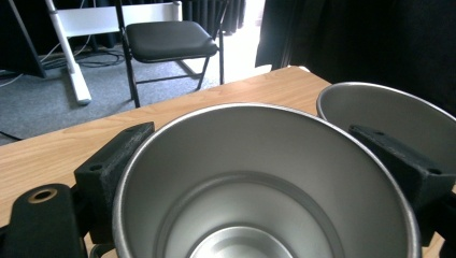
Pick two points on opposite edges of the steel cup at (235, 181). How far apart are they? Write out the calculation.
Physical size ≈ 7.2 cm
Opposite edges: (120, 181), (394, 181)
Size in pixels = 394 - 120 = 274 px
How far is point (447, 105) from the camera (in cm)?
86.1
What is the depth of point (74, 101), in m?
1.344
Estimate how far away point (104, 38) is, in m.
1.777
